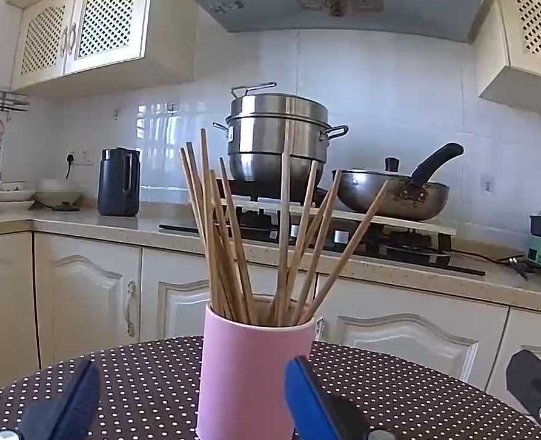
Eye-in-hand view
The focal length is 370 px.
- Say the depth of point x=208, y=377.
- Roughly 24.7 cm.
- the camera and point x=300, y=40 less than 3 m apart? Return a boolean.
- True
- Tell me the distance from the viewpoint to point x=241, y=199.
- About 93.5 cm.
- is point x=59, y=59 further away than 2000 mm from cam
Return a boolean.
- False
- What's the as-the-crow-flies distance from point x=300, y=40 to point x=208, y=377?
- About 132.3 cm apart.
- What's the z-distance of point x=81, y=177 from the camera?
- Close to 160.9 cm.
